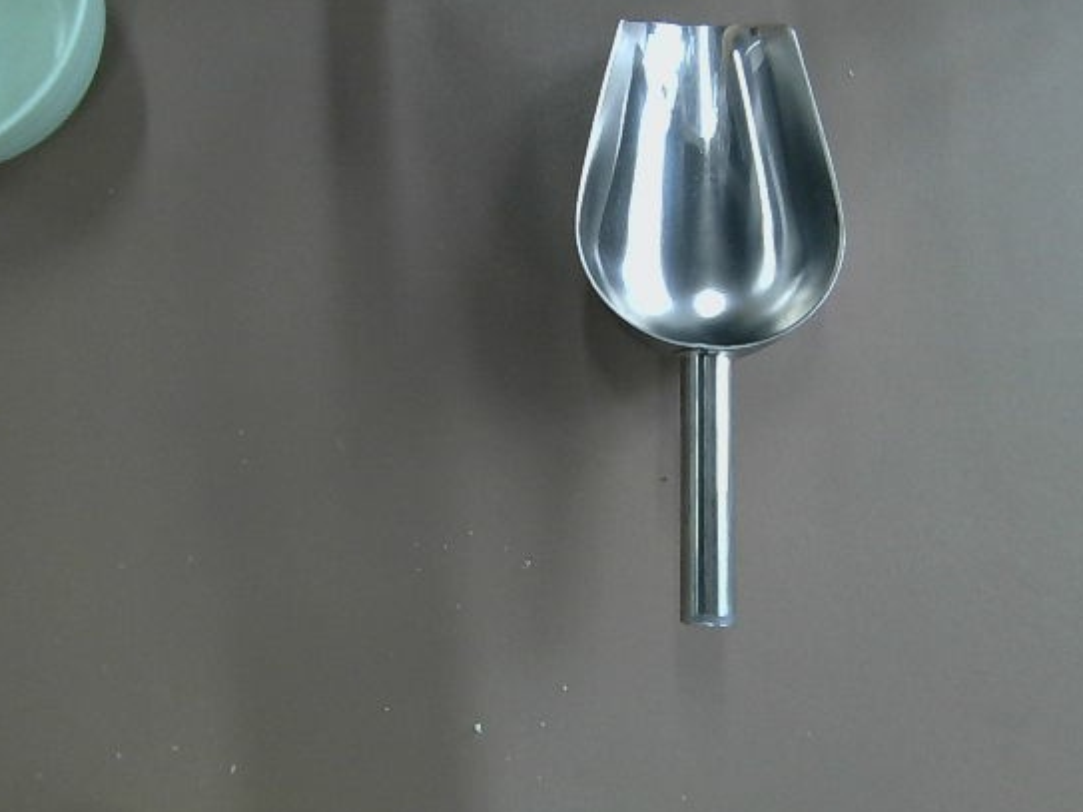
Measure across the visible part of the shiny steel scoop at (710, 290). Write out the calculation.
Real span ≈ 23.4 cm
Edge pixels: (710, 26), (710, 623)
Span in the image = 623 − 26 = 597 px
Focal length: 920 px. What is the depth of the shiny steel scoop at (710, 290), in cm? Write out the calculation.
Distance from the camera = focal length × real span / span in the image = 920 × 23.4 / 597 = 36.1 cm
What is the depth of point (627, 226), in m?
0.350
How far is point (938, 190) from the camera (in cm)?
37.6
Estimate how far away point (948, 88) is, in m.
0.380
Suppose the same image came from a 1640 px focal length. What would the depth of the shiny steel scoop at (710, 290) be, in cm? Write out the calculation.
Distance from the camera = focal length × real span / span in the image = 1640 × 23.4 / 597 = 64.3 cm
